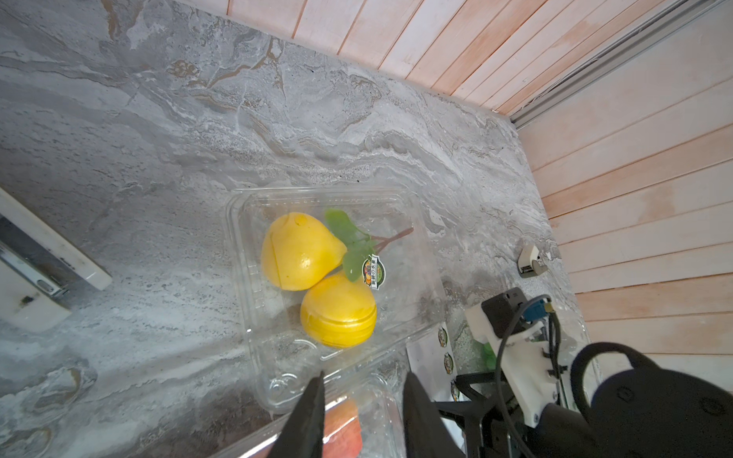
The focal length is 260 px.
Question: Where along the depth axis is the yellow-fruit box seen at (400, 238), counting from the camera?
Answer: approx. 32.7 centimeters

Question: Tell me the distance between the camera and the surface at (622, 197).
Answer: approx. 58.4 centimeters

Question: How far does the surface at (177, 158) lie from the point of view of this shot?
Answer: approx. 21.2 centimeters

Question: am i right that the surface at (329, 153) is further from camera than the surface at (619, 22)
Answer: no

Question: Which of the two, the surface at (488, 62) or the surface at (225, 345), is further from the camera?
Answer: the surface at (488, 62)

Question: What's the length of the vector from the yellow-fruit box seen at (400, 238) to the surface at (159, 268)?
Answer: approx. 23.7 centimeters

